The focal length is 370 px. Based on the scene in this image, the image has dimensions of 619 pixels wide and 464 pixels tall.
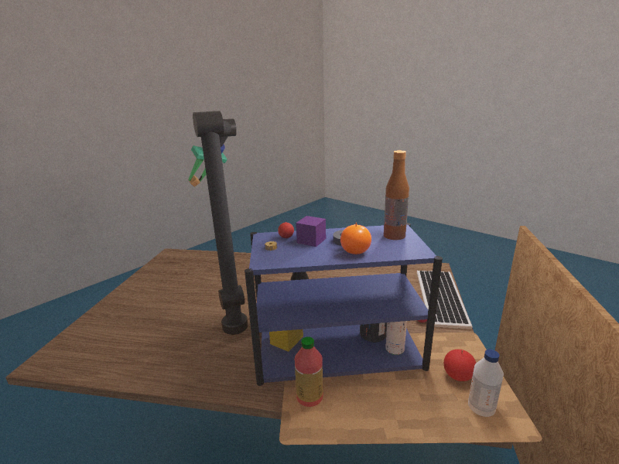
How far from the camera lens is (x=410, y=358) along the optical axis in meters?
1.053

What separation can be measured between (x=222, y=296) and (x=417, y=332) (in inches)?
24.38

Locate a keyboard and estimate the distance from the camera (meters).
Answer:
[446, 301], 1.306 meters

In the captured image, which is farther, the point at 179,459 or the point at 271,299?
the point at 179,459

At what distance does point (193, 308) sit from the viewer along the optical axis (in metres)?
1.336

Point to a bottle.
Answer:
(396,199)

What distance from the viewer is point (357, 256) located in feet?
3.027

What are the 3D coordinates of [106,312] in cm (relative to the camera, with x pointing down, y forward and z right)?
(28.7, 132.9, -72.1)

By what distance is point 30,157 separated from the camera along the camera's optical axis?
7.526ft

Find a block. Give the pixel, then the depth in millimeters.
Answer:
(311, 230), 969 millimeters

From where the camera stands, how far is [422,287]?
140.2 centimetres

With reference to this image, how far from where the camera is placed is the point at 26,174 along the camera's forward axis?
2.300 metres

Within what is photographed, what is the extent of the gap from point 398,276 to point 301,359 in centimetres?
42.8

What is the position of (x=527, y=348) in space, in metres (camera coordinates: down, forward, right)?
(0.430, 1.383, 0.804)

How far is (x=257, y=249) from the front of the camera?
977 mm

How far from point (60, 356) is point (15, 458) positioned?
76.3 centimetres

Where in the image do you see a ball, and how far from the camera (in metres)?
[285,230], 1.012 metres

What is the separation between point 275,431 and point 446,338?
86.7 centimetres

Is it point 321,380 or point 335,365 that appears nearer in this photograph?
point 321,380

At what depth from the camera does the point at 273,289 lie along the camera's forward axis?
1.102 metres

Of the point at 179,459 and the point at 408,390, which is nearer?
the point at 408,390
